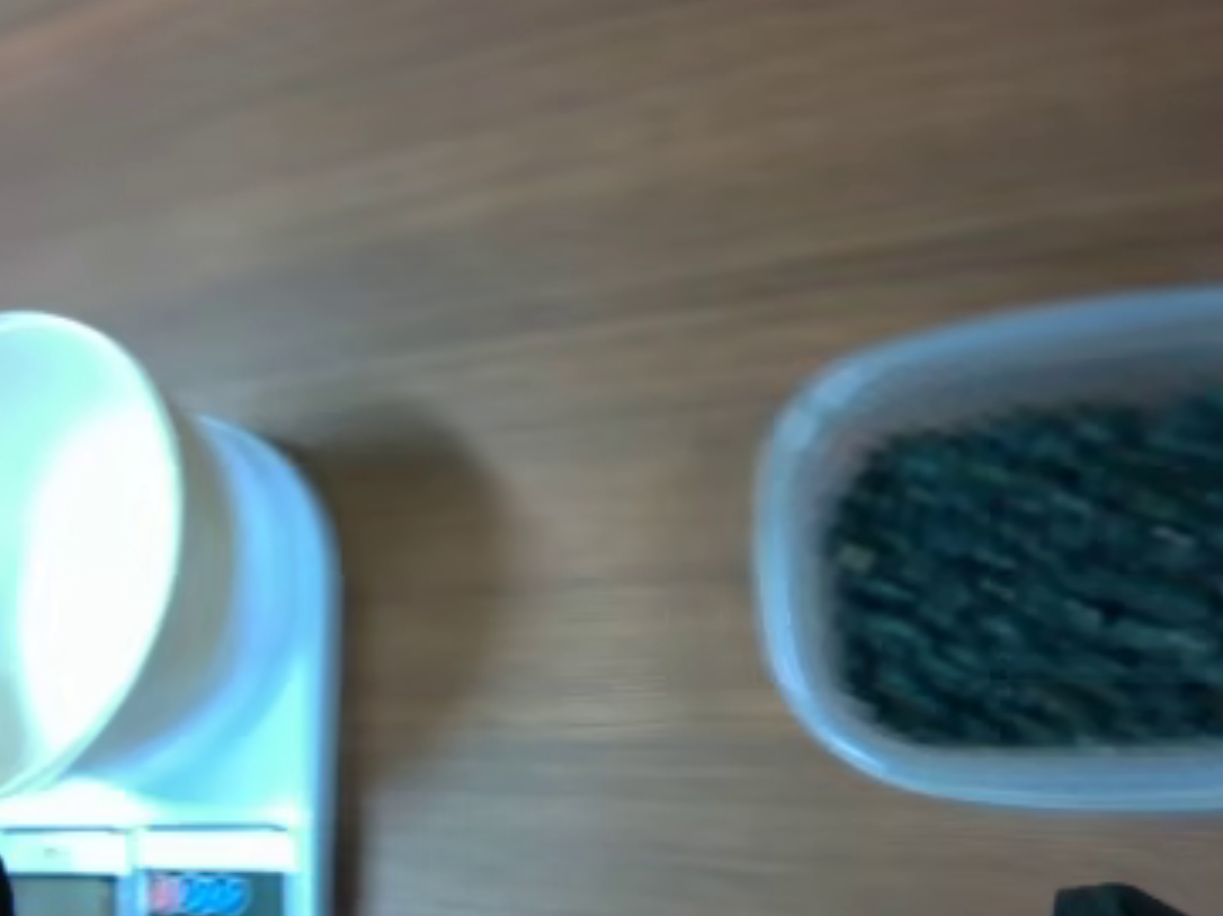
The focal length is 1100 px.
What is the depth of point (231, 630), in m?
0.369
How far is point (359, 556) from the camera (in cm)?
42.2
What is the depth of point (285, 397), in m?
0.454
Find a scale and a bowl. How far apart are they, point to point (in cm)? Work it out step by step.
Scale: at (163, 853), depth ≈ 39.7 cm
Bowl: at (1133, 346), depth ≈ 27.3 cm
Offset in the image plane ≈ 32.9 cm
Depth offset = 39.7 - 27.3 = 12.4 cm
Total distance = sqrt(offset in the image plane^2 + depth offset^2) = sqrt(32.9^2 + 12.4^2) = 35.2 cm
